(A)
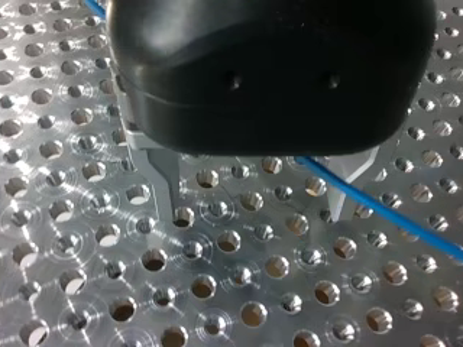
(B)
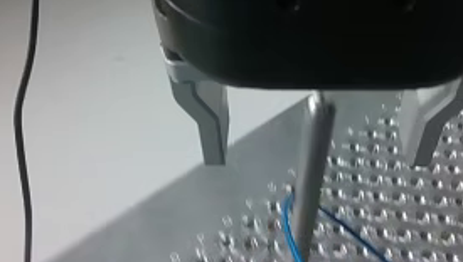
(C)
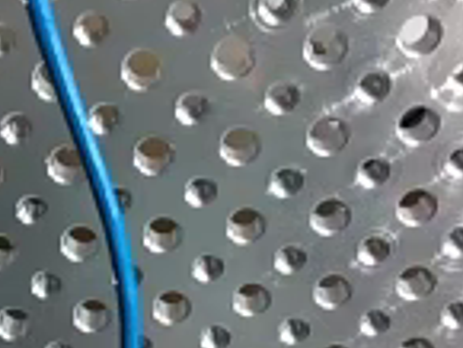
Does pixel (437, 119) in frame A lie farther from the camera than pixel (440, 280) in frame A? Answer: Yes.
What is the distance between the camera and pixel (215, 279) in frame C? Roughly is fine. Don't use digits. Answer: Twenty-four centimetres.
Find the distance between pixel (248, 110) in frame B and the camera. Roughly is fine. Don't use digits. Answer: Forty-one centimetres.
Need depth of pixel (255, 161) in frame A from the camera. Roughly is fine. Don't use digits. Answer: Nineteen centimetres.
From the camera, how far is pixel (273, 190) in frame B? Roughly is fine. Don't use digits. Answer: Thirty-five centimetres.
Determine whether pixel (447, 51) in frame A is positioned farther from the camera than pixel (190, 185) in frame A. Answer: Yes.
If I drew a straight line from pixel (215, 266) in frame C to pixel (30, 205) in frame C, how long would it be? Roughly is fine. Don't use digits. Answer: Five centimetres.
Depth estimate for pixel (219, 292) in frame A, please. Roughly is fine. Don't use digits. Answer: Sixteen centimetres.
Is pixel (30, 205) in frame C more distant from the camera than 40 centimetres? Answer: No.
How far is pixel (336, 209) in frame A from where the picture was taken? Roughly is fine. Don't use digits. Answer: Seventeen centimetres.
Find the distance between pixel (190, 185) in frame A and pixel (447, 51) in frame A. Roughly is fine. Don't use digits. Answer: Sixteen centimetres.
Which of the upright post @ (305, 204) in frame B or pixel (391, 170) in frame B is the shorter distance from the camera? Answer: The upright post @ (305, 204) in frame B.
